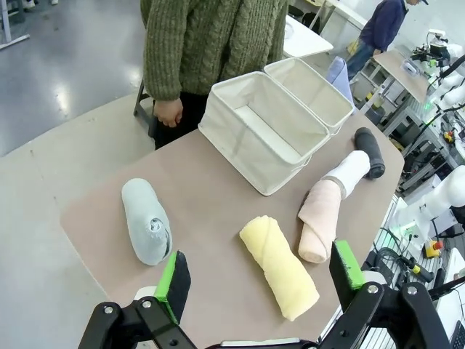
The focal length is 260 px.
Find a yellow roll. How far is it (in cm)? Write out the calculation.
Pixel: (280, 265)
Opposite edges: (263, 275), (296, 257)
Size in the image = √((296 − 263)² + (275 − 257)²) = 38 px
Actual size ≈ 7.6 cm
Distance from the camera = focal length × actual size / size in the image = 260 × 7.6 / 38 = 52.0 cm
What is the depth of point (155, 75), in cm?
63.7
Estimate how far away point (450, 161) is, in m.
1.702
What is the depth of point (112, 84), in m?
1.890
